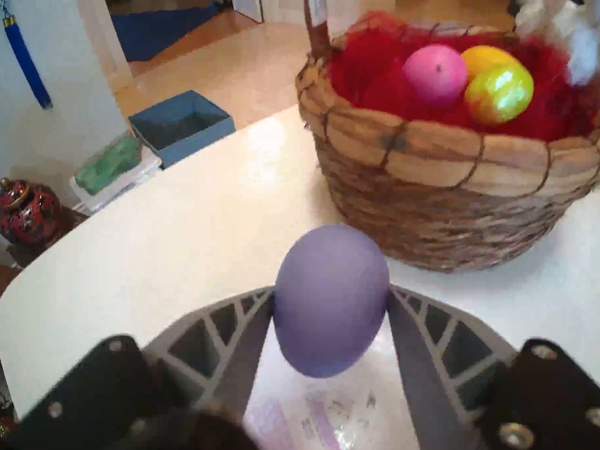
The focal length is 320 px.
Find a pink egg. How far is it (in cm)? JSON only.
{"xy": [435, 68], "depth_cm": 18.5}
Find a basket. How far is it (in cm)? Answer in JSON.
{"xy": [447, 197], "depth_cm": 17.3}
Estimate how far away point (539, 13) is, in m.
0.223
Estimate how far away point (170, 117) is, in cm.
143.5
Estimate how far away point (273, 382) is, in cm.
18.0
